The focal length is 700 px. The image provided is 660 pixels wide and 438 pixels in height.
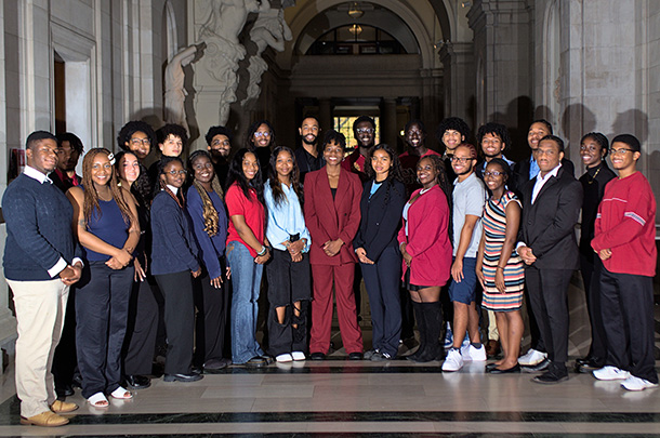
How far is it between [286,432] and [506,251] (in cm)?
223

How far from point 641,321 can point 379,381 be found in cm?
198

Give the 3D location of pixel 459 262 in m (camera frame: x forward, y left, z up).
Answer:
(5.74, -1.07, -0.36)

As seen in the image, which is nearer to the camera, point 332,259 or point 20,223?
point 20,223

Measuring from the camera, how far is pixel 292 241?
6.04 metres

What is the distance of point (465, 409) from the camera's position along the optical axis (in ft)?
15.4

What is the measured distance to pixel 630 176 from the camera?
508 cm

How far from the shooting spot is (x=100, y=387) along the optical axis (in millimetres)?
4898

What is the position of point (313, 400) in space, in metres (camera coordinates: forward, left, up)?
(4.93, 0.12, -1.29)

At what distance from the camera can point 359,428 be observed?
14.3ft

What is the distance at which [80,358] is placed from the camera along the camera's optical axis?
16.0 feet

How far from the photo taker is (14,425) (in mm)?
4531

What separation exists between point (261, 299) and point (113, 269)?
4.64 metres

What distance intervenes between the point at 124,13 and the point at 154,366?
6.34 m

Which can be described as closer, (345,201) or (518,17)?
(345,201)

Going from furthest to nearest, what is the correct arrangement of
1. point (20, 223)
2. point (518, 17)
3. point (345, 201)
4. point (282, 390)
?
point (518, 17), point (345, 201), point (282, 390), point (20, 223)

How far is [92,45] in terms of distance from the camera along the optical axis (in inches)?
356

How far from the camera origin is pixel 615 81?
9234 millimetres

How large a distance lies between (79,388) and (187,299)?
3.49ft

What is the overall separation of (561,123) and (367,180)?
4335 mm

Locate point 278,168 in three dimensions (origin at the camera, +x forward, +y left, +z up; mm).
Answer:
(5992, 443, 438)

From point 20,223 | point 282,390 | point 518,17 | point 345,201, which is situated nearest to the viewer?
point 20,223

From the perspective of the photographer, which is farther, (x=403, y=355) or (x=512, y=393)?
(x=403, y=355)
